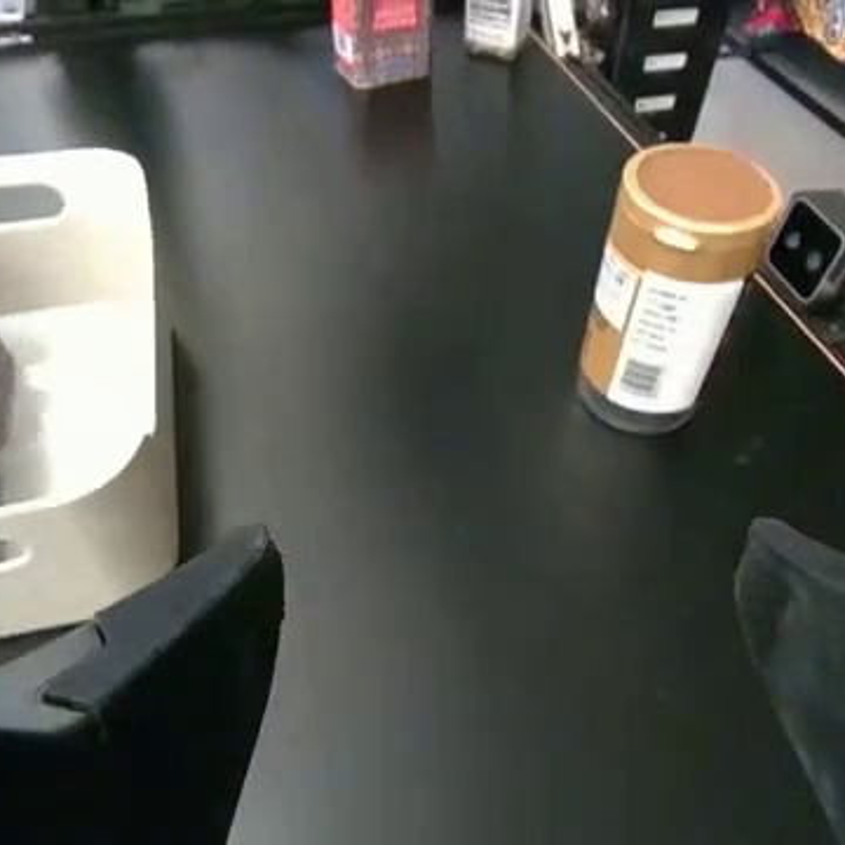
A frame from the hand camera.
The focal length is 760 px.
The distance from the camera to the brown-topped jar seen at 700,198 is twenty-seven centimetres.
The true width of the brown-topped jar seen at 700,198 is five centimetres.
The overall length of the brown-topped jar seen at 700,198 works out to twelve centimetres.
